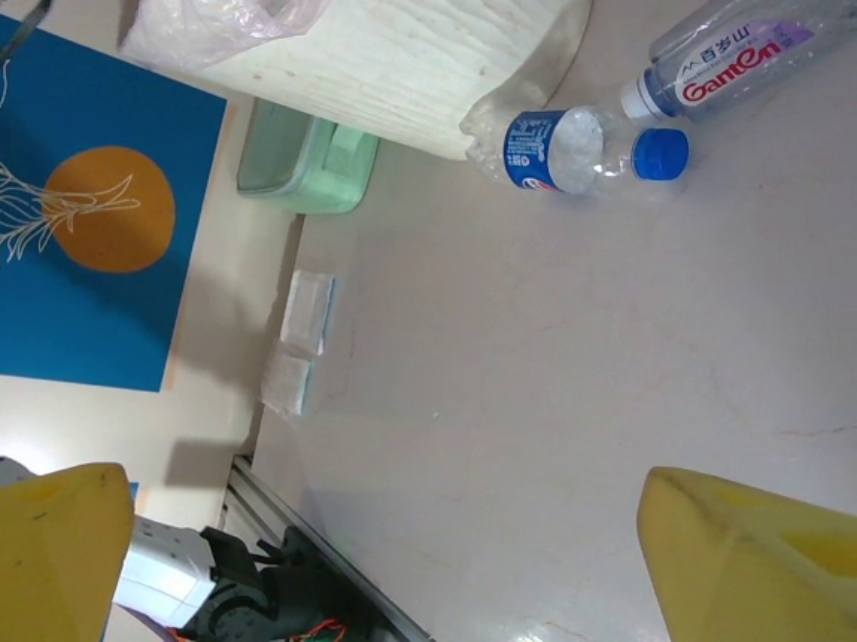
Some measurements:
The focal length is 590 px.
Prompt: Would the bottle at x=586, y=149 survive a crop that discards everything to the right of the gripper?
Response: no

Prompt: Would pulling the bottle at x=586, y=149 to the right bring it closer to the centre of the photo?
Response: no

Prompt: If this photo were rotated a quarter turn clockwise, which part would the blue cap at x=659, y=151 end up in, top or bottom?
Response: bottom

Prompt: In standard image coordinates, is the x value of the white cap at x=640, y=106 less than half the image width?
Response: no

